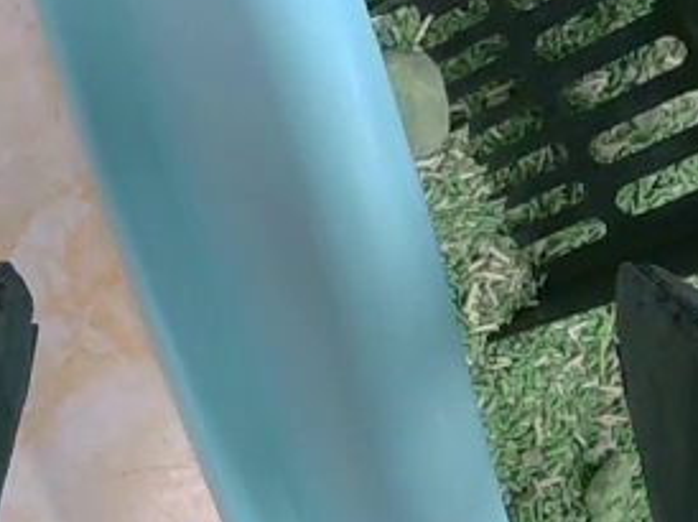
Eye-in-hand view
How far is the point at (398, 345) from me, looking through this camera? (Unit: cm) 15.3
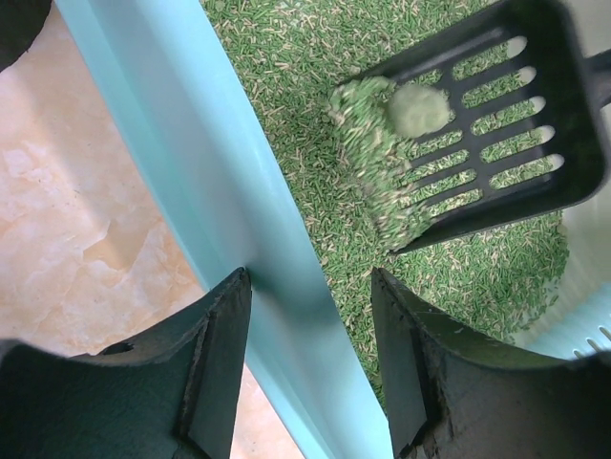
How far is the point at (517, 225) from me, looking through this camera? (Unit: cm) 32.7
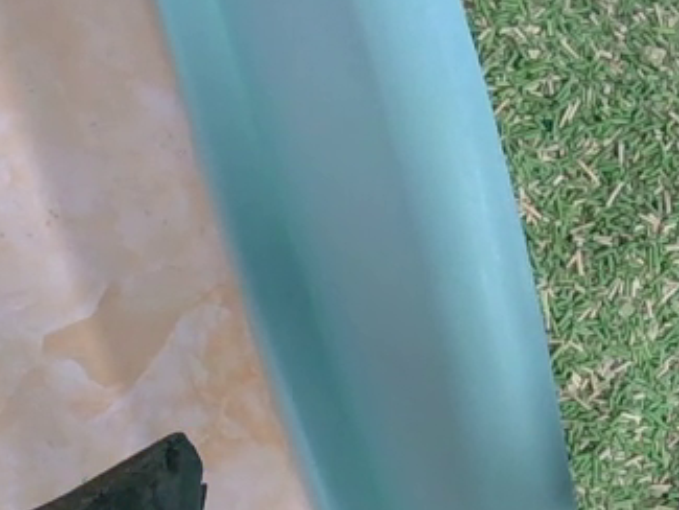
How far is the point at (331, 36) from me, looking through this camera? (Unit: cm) 14.5
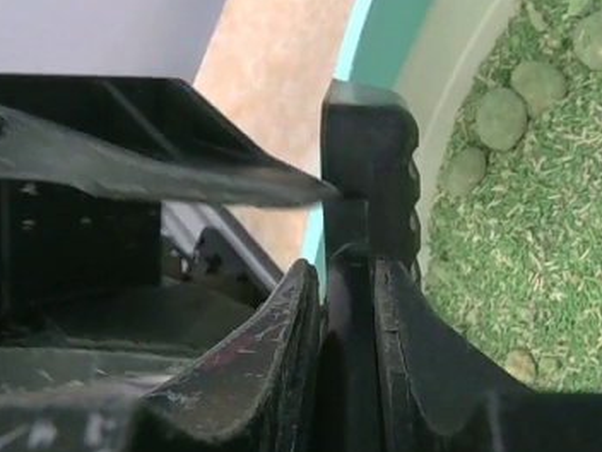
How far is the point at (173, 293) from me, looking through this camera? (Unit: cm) 20.9
